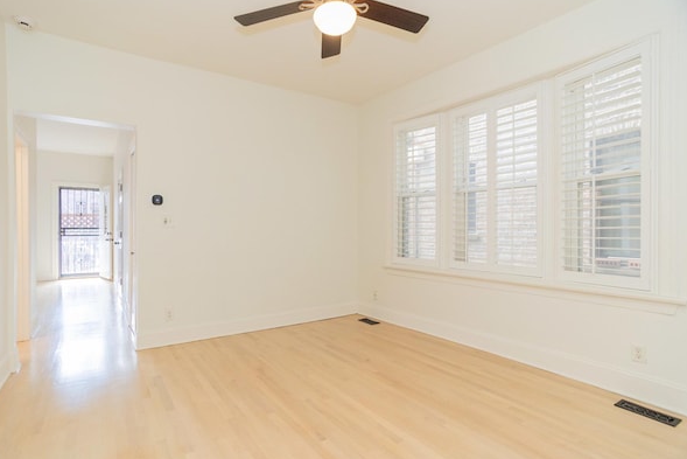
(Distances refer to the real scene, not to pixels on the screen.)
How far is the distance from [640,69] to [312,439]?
3168 mm

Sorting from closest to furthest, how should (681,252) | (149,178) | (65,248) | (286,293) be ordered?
1. (681,252)
2. (149,178)
3. (286,293)
4. (65,248)

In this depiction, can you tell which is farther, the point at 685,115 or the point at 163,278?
the point at 163,278

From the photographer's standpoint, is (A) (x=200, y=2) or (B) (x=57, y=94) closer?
(A) (x=200, y=2)

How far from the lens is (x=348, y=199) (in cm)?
512

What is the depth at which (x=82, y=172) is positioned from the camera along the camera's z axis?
28.2ft

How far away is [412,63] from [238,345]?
3.31 metres

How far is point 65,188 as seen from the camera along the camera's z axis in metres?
8.62

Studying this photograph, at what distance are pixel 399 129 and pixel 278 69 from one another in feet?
5.10

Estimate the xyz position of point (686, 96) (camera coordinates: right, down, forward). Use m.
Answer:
(2.13, -0.83, 2.36)

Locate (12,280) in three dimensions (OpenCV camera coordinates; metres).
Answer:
(-2.70, 0.42, 3.06)

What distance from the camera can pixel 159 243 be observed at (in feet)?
12.3

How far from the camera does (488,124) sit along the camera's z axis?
3581 mm

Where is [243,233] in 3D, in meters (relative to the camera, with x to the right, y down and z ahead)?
(-1.13, 0.04, 4.24)

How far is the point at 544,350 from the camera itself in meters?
3.11

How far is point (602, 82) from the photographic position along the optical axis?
2.77 meters

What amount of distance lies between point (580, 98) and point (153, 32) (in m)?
3.48

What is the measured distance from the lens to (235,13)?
9.43 ft

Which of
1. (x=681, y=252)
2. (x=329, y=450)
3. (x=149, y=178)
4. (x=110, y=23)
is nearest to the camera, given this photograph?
(x=329, y=450)

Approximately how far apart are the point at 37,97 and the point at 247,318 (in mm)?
2802

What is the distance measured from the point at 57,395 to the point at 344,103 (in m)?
4.23

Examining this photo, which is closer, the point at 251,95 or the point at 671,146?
the point at 671,146

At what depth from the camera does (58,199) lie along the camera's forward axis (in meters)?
8.46
